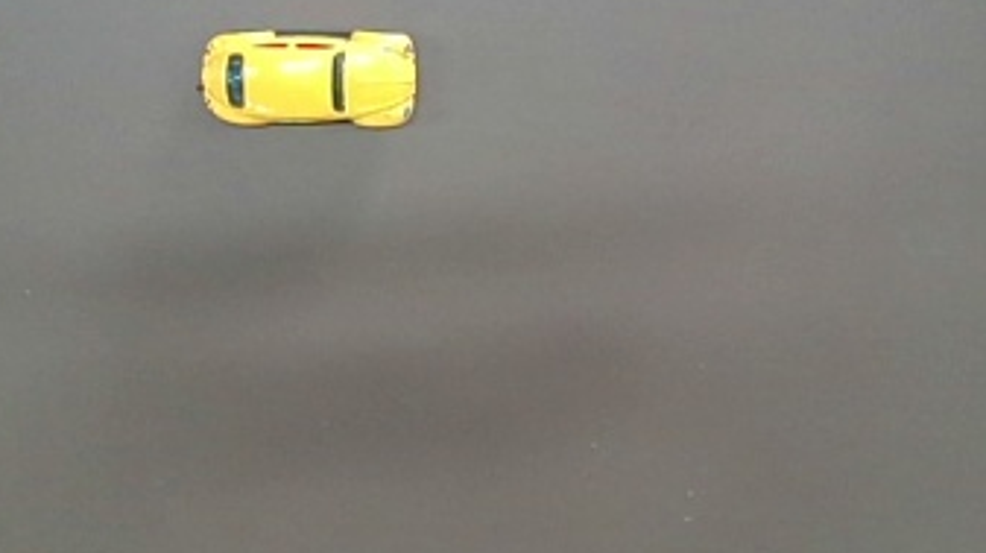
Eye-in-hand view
Q1. The yellow beetle car at (x=261, y=77) — how wide is it in reality, in centimetres? No need to be exact. Digits only.
A1. 5

Q2. Along its longest axis, how long is the yellow beetle car at (x=261, y=77), in centimetres? No need to be exact. Digits only.
A2. 10

